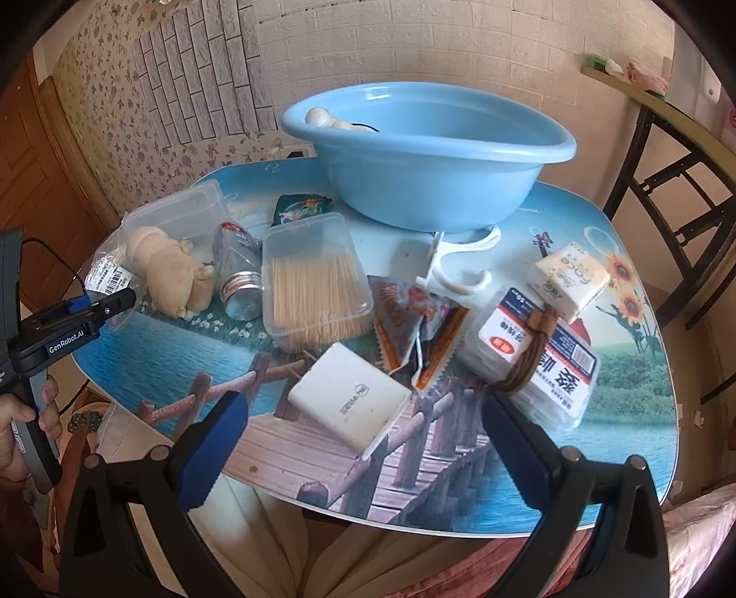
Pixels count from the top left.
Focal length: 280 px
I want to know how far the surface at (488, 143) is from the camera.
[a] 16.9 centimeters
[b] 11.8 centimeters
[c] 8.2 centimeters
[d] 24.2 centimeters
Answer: b
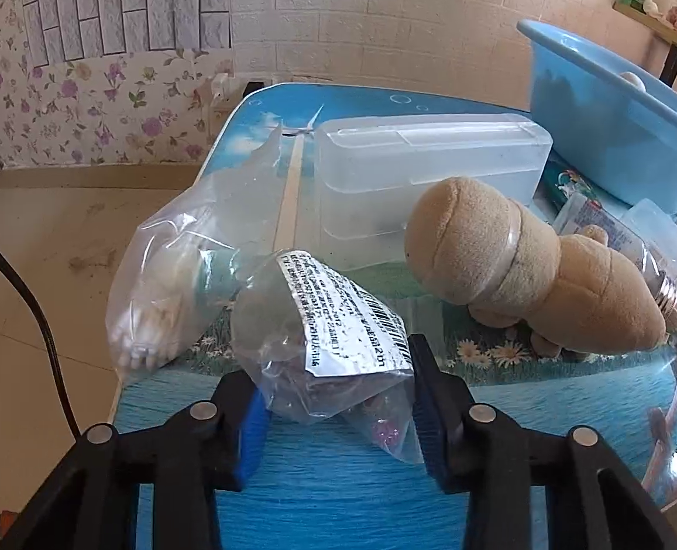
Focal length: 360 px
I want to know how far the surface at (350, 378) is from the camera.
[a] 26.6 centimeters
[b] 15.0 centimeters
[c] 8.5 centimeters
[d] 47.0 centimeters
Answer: c
